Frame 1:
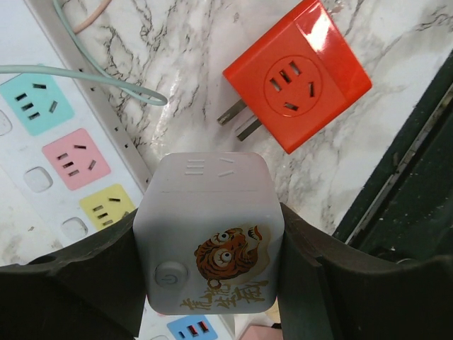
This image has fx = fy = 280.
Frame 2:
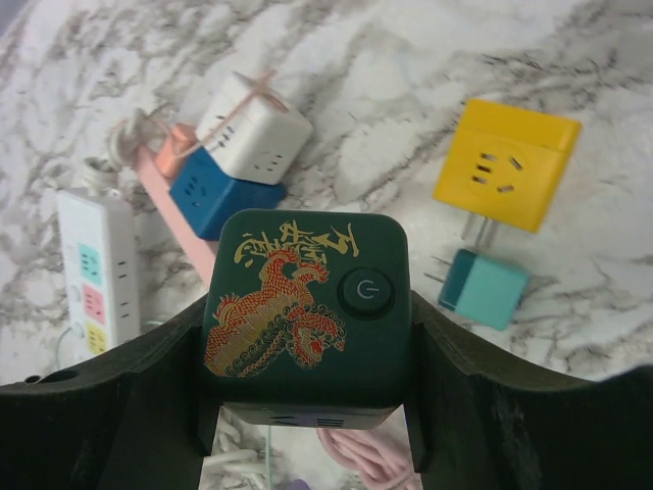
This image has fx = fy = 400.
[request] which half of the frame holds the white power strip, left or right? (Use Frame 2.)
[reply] Left
